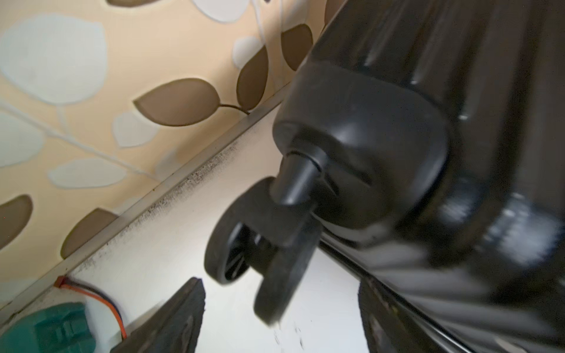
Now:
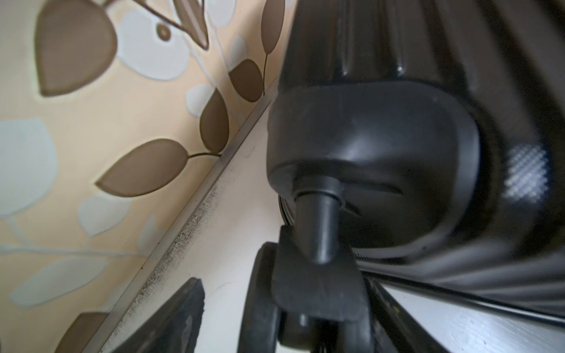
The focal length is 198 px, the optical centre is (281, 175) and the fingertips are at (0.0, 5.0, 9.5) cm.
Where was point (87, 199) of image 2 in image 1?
[123, 113]
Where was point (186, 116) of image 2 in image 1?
[228, 64]
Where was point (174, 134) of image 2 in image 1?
[213, 78]
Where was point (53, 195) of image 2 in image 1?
[97, 100]
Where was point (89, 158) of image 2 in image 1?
[134, 75]
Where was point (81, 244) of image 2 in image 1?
[110, 151]
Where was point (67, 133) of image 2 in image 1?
[121, 46]
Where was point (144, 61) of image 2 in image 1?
out of view
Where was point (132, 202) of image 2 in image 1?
[160, 130]
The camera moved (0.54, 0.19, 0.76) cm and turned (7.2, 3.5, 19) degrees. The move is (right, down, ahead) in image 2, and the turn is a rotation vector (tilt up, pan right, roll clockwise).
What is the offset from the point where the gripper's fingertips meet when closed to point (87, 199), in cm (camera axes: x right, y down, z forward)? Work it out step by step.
Match in image 1: (123, 113)
Lens distortion: small, but non-square pixels can throw off triangulation
Depth by eye ≈ 21.5 cm
Right of the camera ≈ -21.2 cm
Down from the camera ≈ 2.5 cm
Offset = (right, down, depth) - fingertips = (-21.2, 2.5, 21.5) - (0.0, 5.0, 9.5) = (-21.2, -2.5, 12.0) cm
Would closing now pinch that exact spot? no
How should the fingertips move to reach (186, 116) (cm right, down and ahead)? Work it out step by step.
Match in image 1: (228, 64)
Lens distortion: small
Corrected for the turn = (228, 64) rotated by (-7.2, -3.5, -19) degrees = (190, 116)
Disparity in x = 190 - 186 = 4 px, too small to triangulate
Depth by eye ≈ 28.3 cm
Right of the camera ≈ -13.7 cm
Down from the camera ≈ -8.0 cm
Offset = (right, down, depth) - fingertips = (-13.7, -8.0, 28.3) - (0.0, 5.0, 9.5) = (-13.7, -13.0, 18.8) cm
Would closing now pinch that exact spot? no
